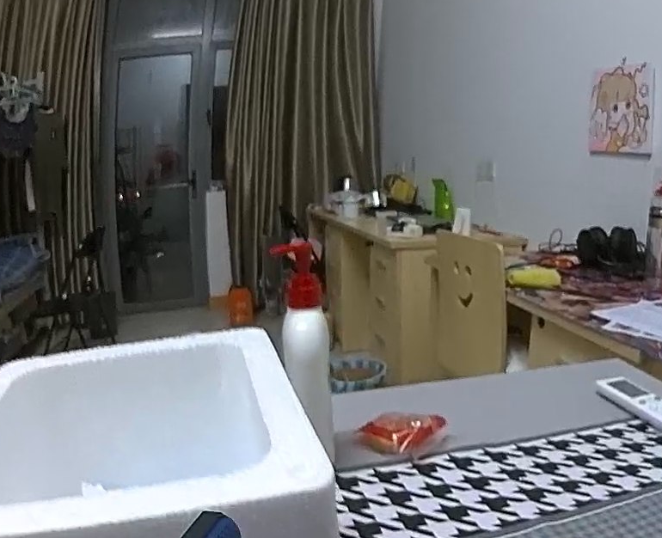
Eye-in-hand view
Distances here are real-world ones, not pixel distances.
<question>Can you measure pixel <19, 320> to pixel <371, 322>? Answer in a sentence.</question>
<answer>As the crow flies, pixel <19, 320> to pixel <371, 322> is 2.32 m.</answer>
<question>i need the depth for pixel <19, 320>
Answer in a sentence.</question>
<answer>The camera sees pixel <19, 320> at a depth of 3.01 m.</answer>
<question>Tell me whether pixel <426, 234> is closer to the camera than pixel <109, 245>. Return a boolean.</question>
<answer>true</answer>
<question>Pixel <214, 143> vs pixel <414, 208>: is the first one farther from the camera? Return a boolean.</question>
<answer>true</answer>
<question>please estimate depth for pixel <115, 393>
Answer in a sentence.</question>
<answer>The z-distance from the camera to pixel <115, 393> is 0.29 m.</answer>
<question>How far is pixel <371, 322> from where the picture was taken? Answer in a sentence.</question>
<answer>From the lens, pixel <371, 322> is about 2.37 m away.</answer>
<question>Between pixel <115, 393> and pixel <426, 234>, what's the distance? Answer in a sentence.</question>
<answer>The real-world distance between pixel <115, 393> and pixel <426, 234> is approximately 1.83 m.</answer>
